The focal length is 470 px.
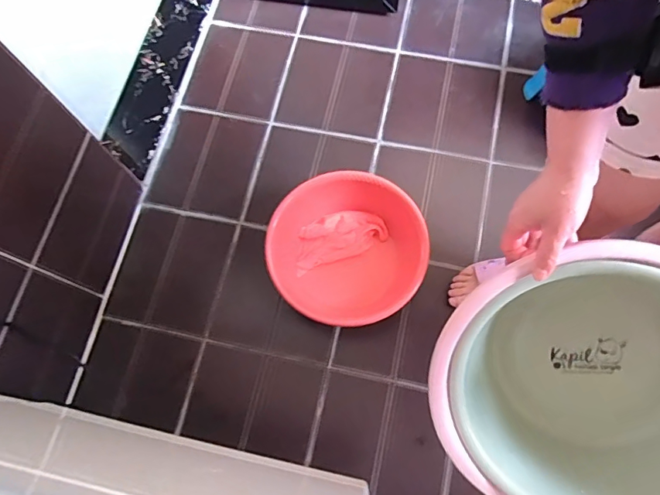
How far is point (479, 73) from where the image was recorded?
51.26 inches

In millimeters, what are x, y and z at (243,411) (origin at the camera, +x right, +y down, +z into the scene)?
(-205, 391, 1137)

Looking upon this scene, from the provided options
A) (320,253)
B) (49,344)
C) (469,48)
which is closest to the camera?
(49,344)

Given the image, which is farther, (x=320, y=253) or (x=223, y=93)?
(x=223, y=93)

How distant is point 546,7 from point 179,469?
2.210 feet

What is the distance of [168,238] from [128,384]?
0.36 m

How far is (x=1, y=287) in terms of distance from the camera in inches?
33.85

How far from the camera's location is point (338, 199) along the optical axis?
3.754 feet

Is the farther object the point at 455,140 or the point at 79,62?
the point at 79,62

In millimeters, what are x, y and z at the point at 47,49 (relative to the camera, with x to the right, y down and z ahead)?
(-977, -685, 1678)

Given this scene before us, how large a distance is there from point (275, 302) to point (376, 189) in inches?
14.59

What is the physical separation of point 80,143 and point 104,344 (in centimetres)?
45.6

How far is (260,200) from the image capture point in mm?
1264

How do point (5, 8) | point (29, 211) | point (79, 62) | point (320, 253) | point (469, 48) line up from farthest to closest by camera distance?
point (79, 62) → point (5, 8) → point (469, 48) → point (320, 253) → point (29, 211)

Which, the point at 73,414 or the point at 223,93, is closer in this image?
the point at 73,414

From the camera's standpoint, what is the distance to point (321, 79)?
4.374 feet

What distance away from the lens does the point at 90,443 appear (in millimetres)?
648

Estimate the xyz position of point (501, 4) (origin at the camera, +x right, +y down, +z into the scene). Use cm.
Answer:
(49.6, -70.2, 135.2)

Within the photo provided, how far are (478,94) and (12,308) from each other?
119.1 centimetres

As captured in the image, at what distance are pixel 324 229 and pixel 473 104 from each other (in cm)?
54.7

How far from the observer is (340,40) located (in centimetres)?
135.8

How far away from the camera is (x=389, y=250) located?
3.828 feet

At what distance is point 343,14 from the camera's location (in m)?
1.36
